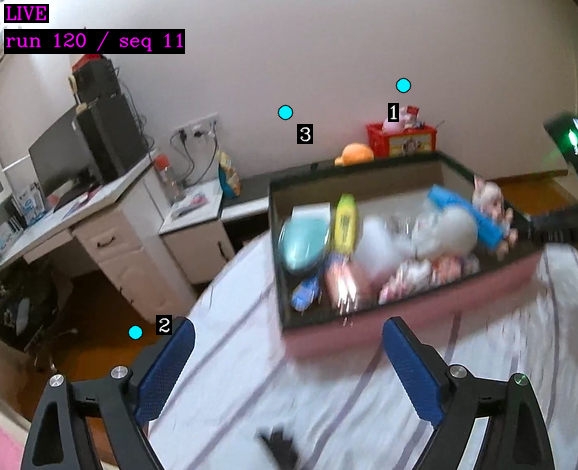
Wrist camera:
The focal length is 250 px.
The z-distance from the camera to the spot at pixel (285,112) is 45.1 inches.
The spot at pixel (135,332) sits 44.4 inches from the camera.
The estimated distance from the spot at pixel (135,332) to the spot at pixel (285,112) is 55.3 inches.
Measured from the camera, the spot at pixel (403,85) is 42.9 inches away.
